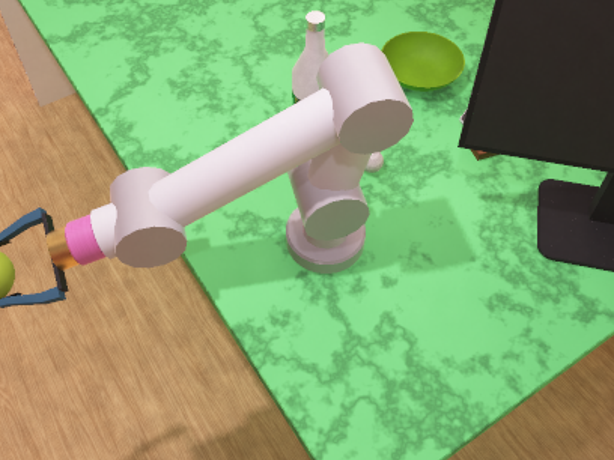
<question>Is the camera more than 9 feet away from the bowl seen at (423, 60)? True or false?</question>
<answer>False.</answer>
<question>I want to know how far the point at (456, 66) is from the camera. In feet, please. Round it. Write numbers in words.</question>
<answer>Five feet.</answer>
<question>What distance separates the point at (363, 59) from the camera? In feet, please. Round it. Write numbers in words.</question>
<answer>Three feet.</answer>
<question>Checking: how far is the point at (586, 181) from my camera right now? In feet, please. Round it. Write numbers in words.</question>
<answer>Four feet.</answer>
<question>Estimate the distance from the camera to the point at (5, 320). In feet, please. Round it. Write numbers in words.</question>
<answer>Six feet.</answer>
